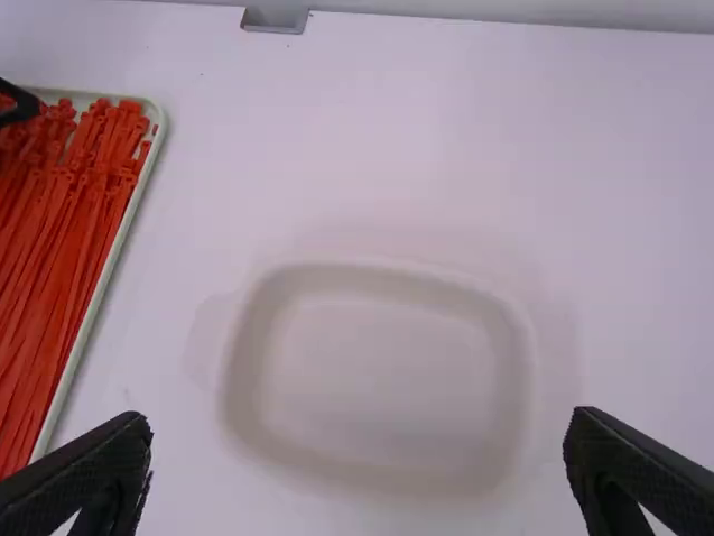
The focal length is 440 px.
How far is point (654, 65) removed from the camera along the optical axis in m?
0.37

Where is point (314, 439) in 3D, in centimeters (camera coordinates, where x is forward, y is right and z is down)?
(28.6, -2.8, 11.2)

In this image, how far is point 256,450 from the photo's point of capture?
0.26 m

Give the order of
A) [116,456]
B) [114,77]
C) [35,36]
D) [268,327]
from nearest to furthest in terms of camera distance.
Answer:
[116,456], [268,327], [114,77], [35,36]

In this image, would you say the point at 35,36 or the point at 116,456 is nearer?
the point at 116,456

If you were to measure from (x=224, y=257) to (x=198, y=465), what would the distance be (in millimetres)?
149

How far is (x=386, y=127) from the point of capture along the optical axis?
0.37 meters

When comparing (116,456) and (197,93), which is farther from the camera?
(197,93)

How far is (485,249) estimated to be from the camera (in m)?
0.33

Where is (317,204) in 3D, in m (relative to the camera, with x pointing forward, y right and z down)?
(0.351, -0.031, -0.050)

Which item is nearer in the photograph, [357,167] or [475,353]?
[475,353]

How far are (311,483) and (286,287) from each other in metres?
0.13

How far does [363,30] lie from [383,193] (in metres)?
0.17

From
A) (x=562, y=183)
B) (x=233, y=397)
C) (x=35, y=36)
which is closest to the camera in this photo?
(x=233, y=397)

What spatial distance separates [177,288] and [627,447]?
1.051 ft

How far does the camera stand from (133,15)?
0.45 meters

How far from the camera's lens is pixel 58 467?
69 millimetres

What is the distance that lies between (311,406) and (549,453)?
0.510 feet

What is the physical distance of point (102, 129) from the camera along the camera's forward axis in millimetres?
383

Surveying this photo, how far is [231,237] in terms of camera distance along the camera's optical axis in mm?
347

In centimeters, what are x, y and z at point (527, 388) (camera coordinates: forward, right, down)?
(25.3, 9.9, 7.0)

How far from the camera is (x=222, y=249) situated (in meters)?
0.34

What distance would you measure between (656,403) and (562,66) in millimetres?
279
